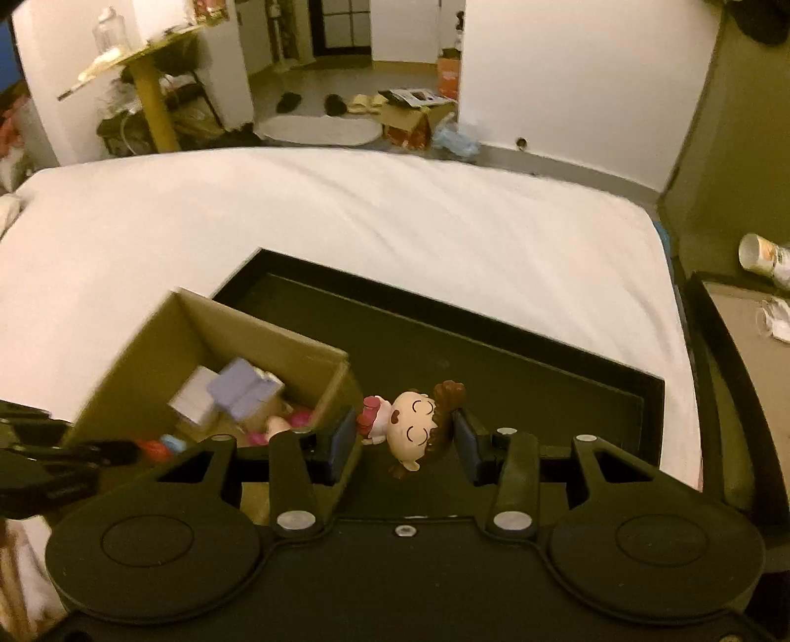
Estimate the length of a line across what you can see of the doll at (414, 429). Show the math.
True size ≈ 2.6 cm
Opposite edges: (407, 391), (421, 461)
Apparent size = √((421 − 407)² + (461 − 391)²) = 71 px
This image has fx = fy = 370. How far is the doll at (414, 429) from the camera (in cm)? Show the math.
Distance from the camera = focal length × true size / apparent size = 370 × 2.6 / 71 = 13.5 cm
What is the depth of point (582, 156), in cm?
128.3
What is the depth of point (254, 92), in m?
2.050
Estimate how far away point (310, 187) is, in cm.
48.9
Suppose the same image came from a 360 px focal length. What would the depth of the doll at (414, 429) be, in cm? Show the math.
Distance from the camera = focal length × true size / apparent size = 360 × 2.6 / 71 = 13.2 cm
